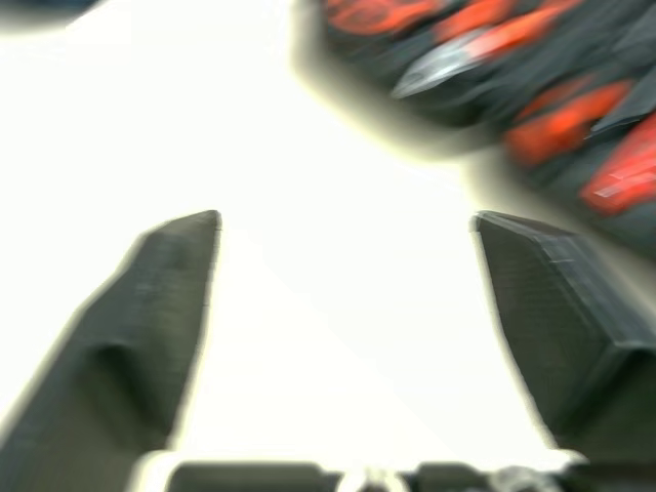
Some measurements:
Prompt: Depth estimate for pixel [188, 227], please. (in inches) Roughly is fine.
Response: 3

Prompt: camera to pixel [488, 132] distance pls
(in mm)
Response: 216

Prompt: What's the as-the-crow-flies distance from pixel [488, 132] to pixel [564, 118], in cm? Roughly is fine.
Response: 4

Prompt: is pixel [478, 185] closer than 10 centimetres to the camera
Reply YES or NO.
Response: NO

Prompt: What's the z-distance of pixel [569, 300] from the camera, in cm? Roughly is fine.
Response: 6

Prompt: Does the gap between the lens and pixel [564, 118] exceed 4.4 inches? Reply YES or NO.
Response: YES

